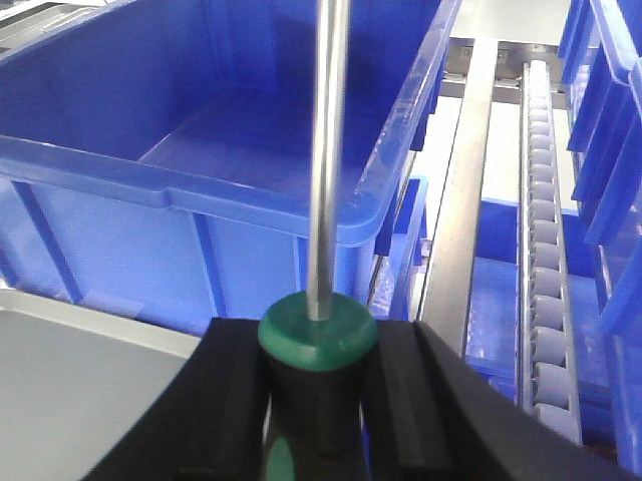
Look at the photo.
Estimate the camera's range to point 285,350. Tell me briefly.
The camera sees point 285,350 at a depth of 10.2cm.

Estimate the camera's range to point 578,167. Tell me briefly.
The camera sees point 578,167 at a depth of 57.3cm.

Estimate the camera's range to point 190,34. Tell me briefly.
The camera sees point 190,34 at a depth of 65.4cm.

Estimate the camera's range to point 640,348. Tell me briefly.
The camera sees point 640,348 at a depth of 32.7cm.

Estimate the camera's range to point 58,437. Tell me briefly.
The camera sees point 58,437 at a depth of 34.3cm.

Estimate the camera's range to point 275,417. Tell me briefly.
The camera sees point 275,417 at a depth of 10.9cm.

